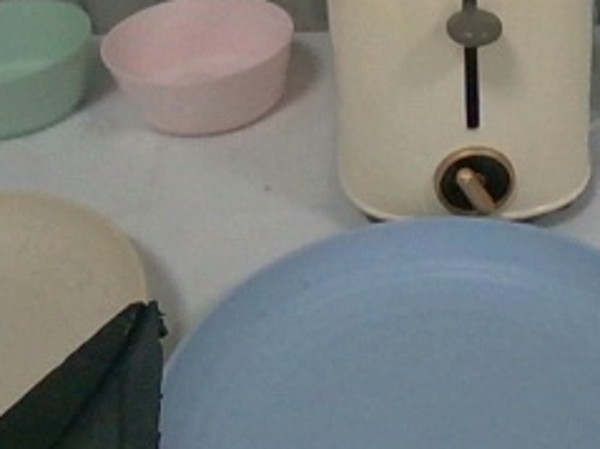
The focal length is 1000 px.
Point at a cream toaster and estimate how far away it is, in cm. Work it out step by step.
Location: (460, 8)
Edges: (330, 18), (591, 18)
Span in pixels = 591 - 330 = 261 px
Physical span ≈ 12.6 cm
Distance from the camera = focal length × physical span / span in pixels = 1000 × 12.6 / 261 = 48.3 cm
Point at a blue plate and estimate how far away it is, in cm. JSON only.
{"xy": [450, 430], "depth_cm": 41.4}
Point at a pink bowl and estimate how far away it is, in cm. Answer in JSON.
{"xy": [187, 36], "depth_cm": 68.4}
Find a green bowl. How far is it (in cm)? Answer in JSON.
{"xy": [31, 41], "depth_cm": 68.8}
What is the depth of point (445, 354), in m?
0.45
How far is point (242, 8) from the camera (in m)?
0.69
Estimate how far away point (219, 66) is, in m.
0.69
